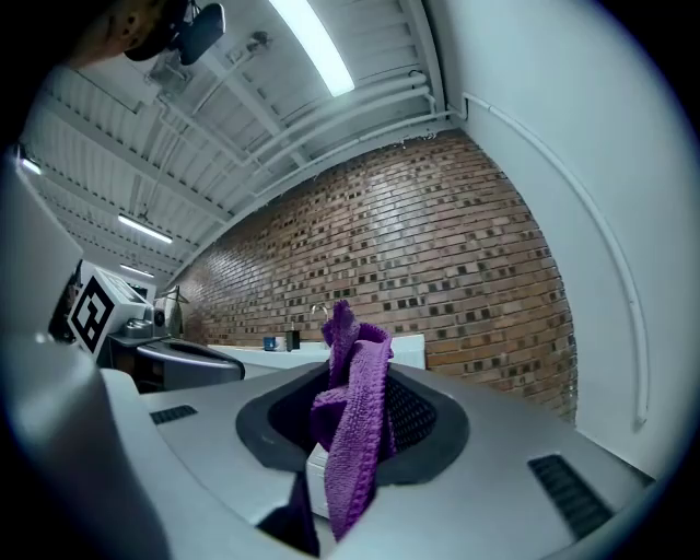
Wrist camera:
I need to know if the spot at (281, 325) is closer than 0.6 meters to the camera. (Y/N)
N
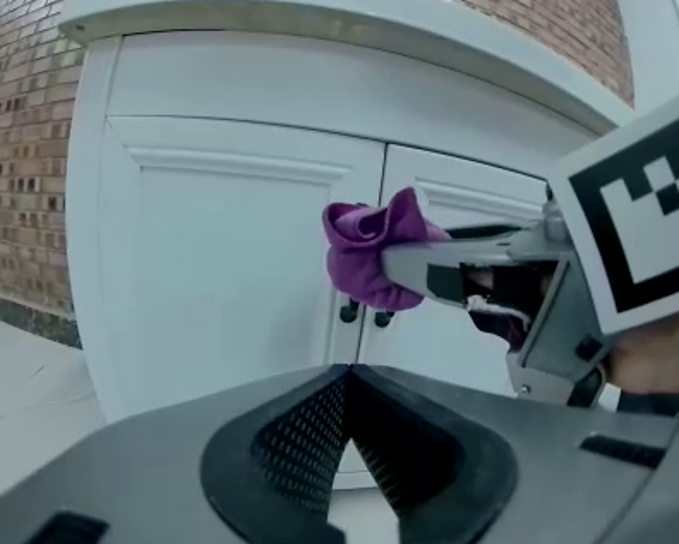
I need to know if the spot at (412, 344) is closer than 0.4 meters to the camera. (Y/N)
Y
